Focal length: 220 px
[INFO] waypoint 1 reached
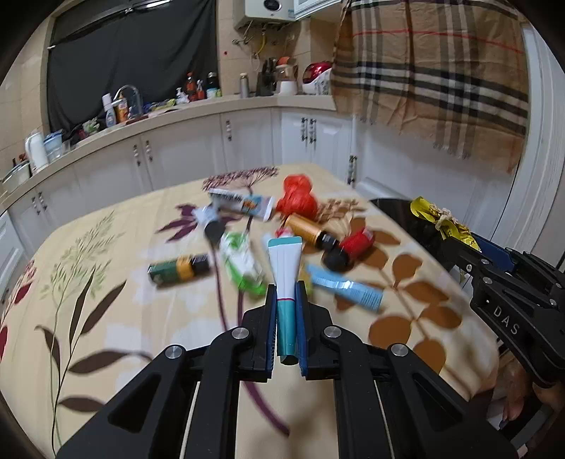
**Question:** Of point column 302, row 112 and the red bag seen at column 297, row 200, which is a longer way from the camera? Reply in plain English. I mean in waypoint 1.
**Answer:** Given point column 302, row 112 and the red bag seen at column 297, row 200, the farther one from the lens is point column 302, row 112.

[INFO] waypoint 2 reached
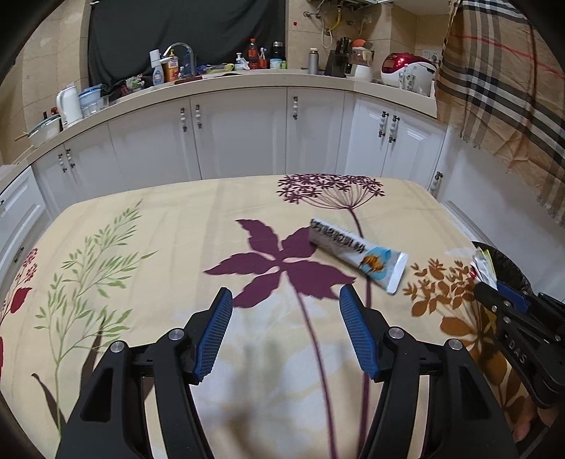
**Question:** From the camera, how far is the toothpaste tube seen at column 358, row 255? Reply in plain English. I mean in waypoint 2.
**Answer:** The distance between the lens and the toothpaste tube seen at column 358, row 255 is 18.6cm.

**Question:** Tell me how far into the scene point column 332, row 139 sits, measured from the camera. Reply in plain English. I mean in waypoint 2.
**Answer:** Along the camera's viewing axis, point column 332, row 139 is 104.4cm out.

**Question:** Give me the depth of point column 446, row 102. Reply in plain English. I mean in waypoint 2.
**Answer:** Point column 446, row 102 is at a depth of 37.9cm.

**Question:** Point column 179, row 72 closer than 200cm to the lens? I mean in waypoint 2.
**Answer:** yes

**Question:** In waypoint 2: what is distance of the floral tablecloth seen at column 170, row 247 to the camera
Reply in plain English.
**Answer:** The floral tablecloth seen at column 170, row 247 sits 21.8cm from the camera.

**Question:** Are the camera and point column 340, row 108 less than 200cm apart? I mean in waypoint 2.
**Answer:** yes

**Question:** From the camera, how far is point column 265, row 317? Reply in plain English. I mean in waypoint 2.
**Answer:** The distance from the camera to point column 265, row 317 comes out to 16.3cm.

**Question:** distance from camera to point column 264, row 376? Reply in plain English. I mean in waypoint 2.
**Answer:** Point column 264, row 376 is at a depth of 12.8cm.

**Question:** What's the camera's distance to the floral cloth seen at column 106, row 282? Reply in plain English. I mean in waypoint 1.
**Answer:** The floral cloth seen at column 106, row 282 is at a depth of 20.6cm.

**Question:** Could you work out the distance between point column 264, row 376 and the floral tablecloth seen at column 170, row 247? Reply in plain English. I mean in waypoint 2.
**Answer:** The Euclidean distance from point column 264, row 376 to the floral tablecloth seen at column 170, row 247 measures 16.8cm.

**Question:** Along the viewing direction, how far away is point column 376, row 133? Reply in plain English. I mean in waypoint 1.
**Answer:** The z-distance from the camera to point column 376, row 133 is 61.8cm.

